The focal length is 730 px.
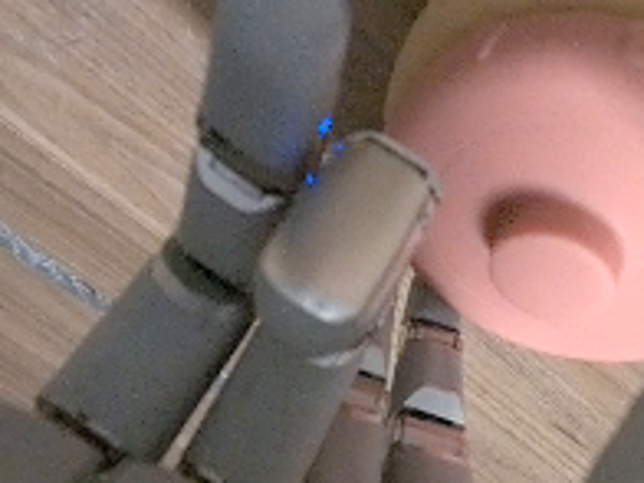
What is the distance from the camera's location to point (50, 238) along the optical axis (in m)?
0.305

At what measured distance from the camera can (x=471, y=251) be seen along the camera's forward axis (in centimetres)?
14.1

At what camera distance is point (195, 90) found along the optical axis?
8.40 inches

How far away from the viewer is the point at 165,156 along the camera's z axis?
0.240 meters

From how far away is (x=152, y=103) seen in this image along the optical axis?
0.225 metres

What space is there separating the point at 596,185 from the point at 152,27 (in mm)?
128

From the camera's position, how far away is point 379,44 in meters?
0.177

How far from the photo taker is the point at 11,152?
273 millimetres

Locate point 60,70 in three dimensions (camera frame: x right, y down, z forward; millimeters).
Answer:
(-74, -44, 231)

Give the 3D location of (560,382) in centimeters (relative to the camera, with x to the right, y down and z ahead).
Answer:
(8.2, 4.5, 24.0)

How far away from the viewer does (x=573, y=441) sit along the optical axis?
0.263 meters

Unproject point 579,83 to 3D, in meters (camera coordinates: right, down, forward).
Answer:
(0.042, -0.023, 0.118)

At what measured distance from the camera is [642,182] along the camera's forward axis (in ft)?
0.390
